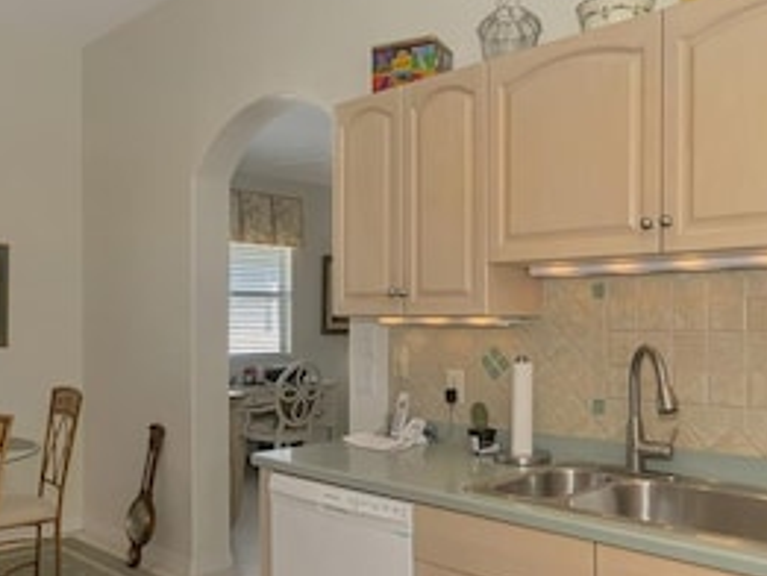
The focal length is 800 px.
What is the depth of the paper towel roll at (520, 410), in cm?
242.0
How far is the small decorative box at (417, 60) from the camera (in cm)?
266.1
